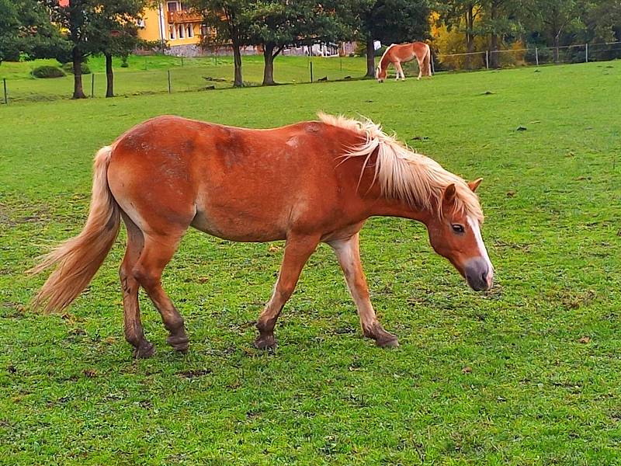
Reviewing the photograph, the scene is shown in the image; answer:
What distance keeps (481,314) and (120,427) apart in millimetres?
2501

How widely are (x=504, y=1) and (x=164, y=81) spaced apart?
20.2 meters

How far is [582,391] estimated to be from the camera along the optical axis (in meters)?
3.54

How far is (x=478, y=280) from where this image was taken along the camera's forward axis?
164 inches

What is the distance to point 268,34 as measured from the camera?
112 ft

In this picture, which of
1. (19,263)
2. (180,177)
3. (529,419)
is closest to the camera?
(529,419)

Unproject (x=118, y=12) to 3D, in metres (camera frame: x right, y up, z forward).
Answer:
(-8.48, 9.71, 31.08)

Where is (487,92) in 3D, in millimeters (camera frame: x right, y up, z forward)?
(4913, 3881, 19516)

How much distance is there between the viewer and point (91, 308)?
5.12 m

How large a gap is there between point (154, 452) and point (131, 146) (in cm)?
182

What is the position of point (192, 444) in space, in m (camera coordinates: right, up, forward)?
(-0.53, -0.96, 3.19)

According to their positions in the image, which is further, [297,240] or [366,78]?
[366,78]

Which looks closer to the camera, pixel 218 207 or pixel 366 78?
pixel 218 207

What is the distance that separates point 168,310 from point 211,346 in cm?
37

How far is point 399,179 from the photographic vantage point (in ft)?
13.9

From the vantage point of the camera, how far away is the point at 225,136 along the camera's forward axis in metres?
4.31

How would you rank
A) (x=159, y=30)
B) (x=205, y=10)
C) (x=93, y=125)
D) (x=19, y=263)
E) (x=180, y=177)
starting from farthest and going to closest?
(x=159, y=30) > (x=205, y=10) > (x=93, y=125) > (x=19, y=263) > (x=180, y=177)

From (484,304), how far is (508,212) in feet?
8.50

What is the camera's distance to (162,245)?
4.12m

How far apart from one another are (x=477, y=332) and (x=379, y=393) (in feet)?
3.50

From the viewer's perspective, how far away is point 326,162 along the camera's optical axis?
14.1ft

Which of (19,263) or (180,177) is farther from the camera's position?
(19,263)

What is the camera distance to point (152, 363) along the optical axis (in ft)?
13.7
